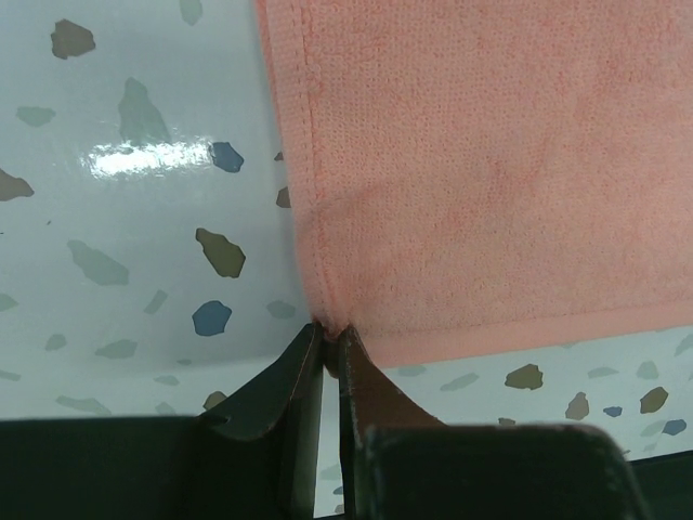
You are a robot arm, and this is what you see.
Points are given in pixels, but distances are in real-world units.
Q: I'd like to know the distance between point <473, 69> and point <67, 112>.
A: 0.106 m.
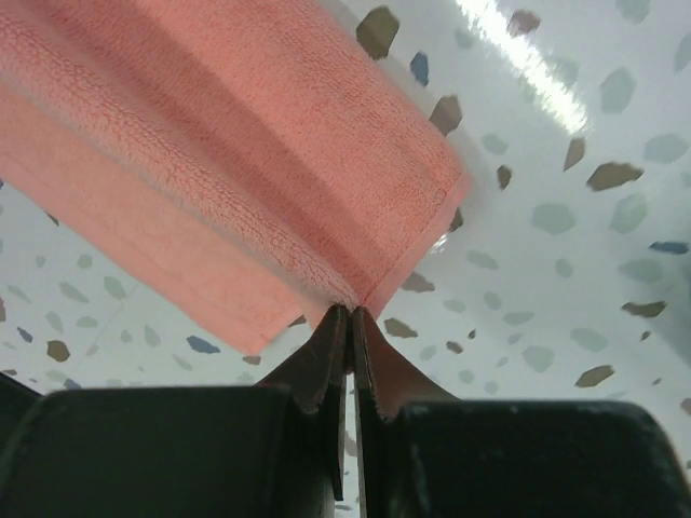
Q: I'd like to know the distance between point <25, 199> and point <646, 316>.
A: 0.311 m.
